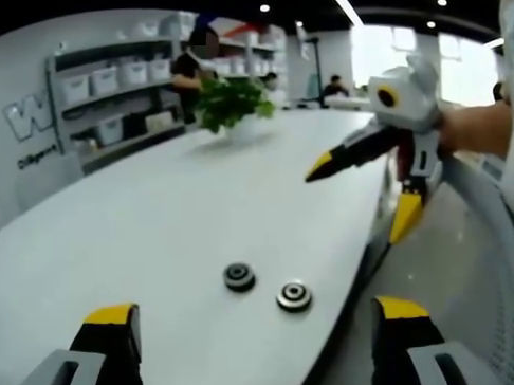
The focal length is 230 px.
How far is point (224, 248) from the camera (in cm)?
36.7
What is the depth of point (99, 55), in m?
1.54
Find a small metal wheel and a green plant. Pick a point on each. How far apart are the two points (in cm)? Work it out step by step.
Small metal wheel: pixel (239, 278), depth ~ 28.0 cm
Green plant: pixel (230, 99), depth ~ 79.9 cm
Difference in the image plane ~ 49.2 cm
Depth difference = 79.9 - 28.0 = 51.9 cm
Total distance = sqrt(difference in the image plane**2 + depth difference**2) = sqrt(49.2**2 + 51.9**2) = 71.5 cm
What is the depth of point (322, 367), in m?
0.19
